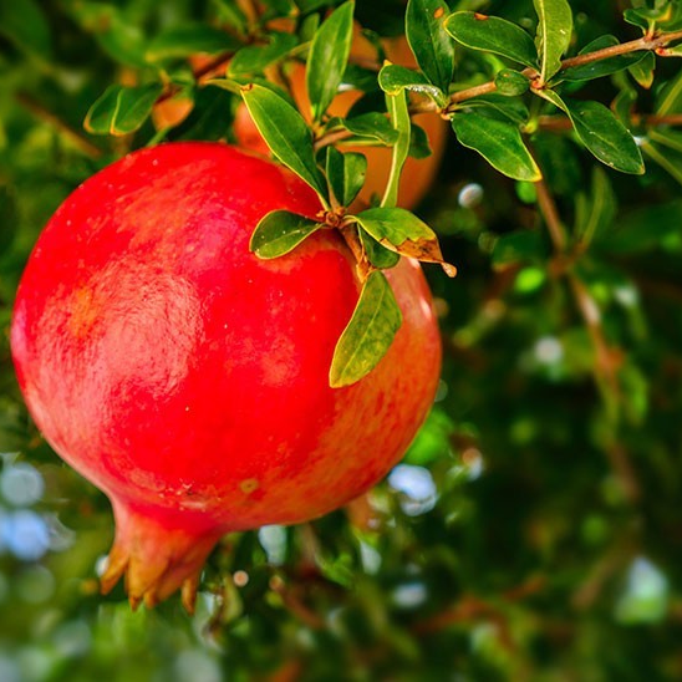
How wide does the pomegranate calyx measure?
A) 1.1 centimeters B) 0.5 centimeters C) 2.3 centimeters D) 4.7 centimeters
C)
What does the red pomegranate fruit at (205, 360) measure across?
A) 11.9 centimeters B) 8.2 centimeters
B)
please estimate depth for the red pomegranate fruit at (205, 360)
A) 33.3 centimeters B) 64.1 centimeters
A)
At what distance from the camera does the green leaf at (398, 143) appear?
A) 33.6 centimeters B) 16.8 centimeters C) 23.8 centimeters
A)
